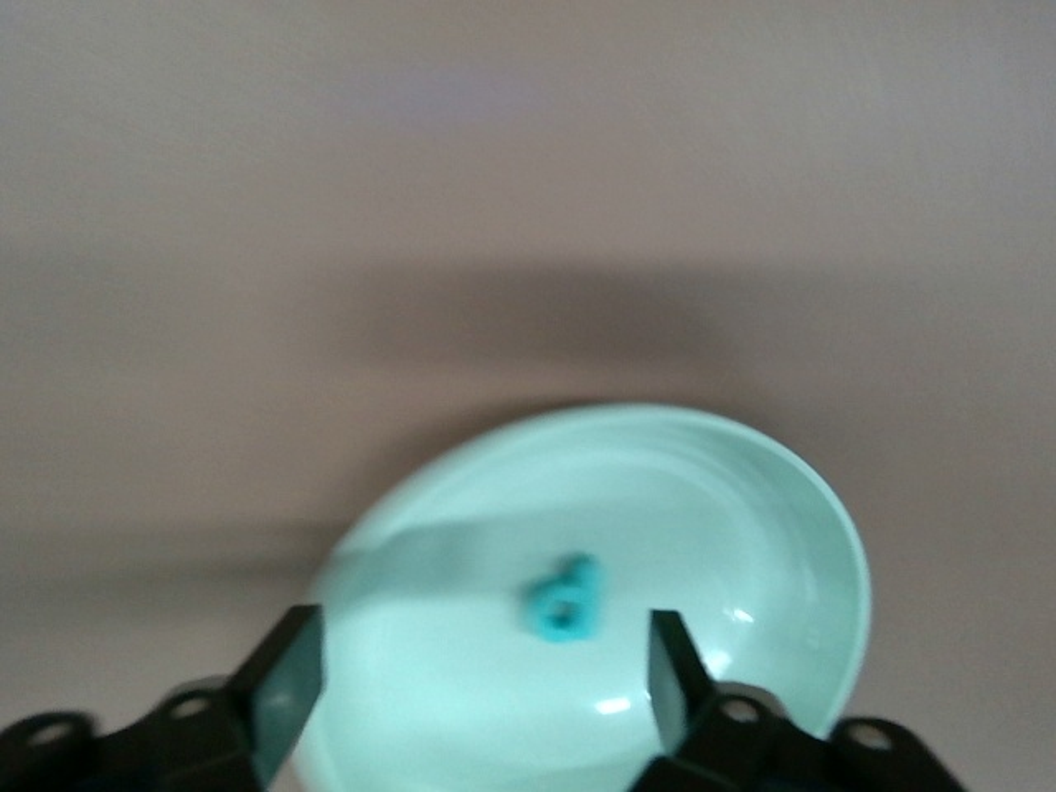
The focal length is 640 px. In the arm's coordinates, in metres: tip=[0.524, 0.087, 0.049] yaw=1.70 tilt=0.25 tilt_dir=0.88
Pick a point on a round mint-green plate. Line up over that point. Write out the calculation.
Round mint-green plate: pixel (774, 512)
Where the gripper would land: (471, 539)
Gap right in the image ~ 0.105 m
Gap up in the image ~ 0.000 m
Image right, in the arm's axes = (cos(yaw), sin(yaw)) = (cos(1.70), sin(1.70)) = (-0.129, 0.992)
Image up, in the arm's axes = (-sin(yaw), cos(yaw)) = (-0.992, -0.129)
Move = gap right * image right + gap up * image up = 0.105 * (-0.129, 0.992) + 0.000 * (-0.992, -0.129) = (-0.014, 0.104) m
New position = tip + move = (0.524, 0.087) + (-0.014, 0.104) = (0.510, 0.191) m
Distance to move = sqrt((-0.014)**2 + 0.104**2) = 0.105 m
Lined up before moving (within 0.02 m)? 0.105 >= 0.02, so no
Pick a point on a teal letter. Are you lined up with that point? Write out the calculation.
Teal letter: pixel (566, 603)
Where the gripper would land: (471, 539)
Gap right in the image ~ 0.031 m
Gap up in the image ~ -0.029 m
Image right, in the arm's axes = (cos(yaw), sin(yaw)) = (cos(1.70), sin(1.70)) = (-0.129, 0.992)
Image up, in the arm's axes = (-sin(yaw), cos(yaw)) = (-0.992, -0.129)
Move = gap right * image right + gap up * image up = 0.031 * (-0.129, 0.992) + (-0.029) * (-0.992, -0.129) = (0.025, 0.034) m
New position = tip + move = (0.524, 0.087) + (0.025, 0.034) = (0.549, 0.121) m
Distance to move = sqrt(0.025**2 + 0.034**2) = 0.042 m
Lined up (within 0.02 m)? 0.042 >= 0.02, so no
